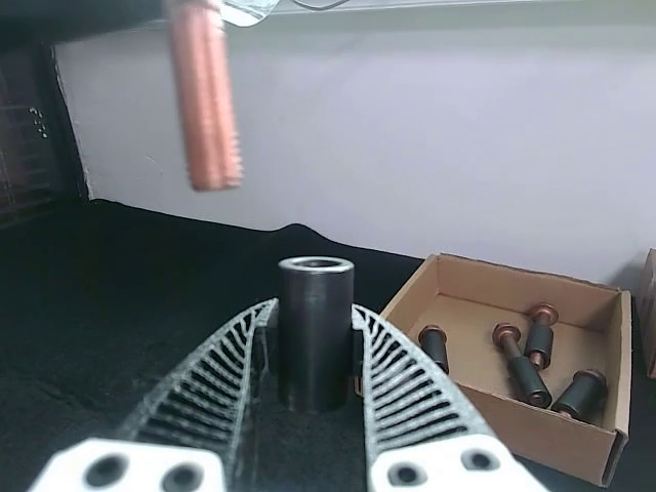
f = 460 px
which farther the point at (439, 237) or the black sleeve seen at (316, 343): The point at (439, 237).
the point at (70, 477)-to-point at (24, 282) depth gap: 0.422 m.
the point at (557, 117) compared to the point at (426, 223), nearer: The point at (557, 117).
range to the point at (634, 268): 0.402 m.
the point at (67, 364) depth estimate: 0.361 m.
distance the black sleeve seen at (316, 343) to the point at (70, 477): 0.062 m.
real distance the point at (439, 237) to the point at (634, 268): 0.170 m.
